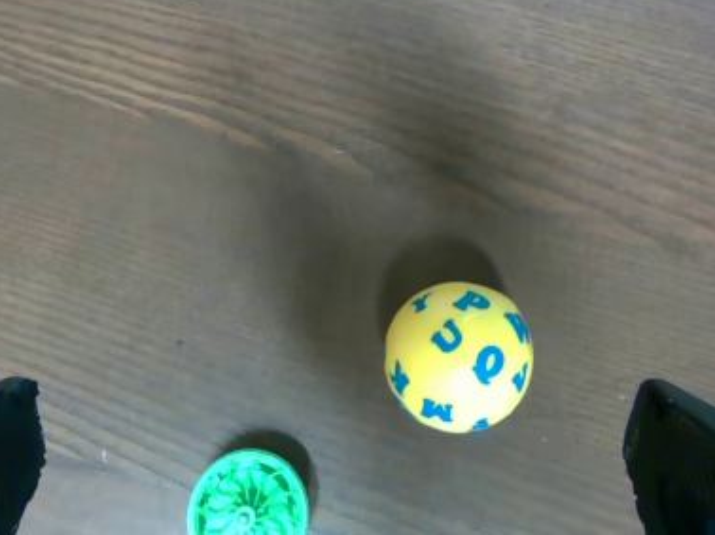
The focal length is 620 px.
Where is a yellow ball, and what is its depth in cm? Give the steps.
Pixel: (458, 343)
Edges: (459, 282), (459, 431)
Apparent size = 431 - 282 = 149 px
Physical size ≈ 6.2 cm
Distance = focal length · physical size / apparent size = 620 · 6.2 / 149 = 25.8 cm
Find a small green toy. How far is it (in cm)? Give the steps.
Pixel: (248, 496)
Edges: (193, 492), (305, 492)
Apparent size = 305 - 193 = 112 px
Physical size ≈ 4.8 cm
Distance = focal length · physical size / apparent size = 620 · 4.8 / 112 = 26.6 cm
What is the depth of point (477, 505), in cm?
28.5
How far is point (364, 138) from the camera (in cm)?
35.7
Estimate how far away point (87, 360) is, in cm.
31.0
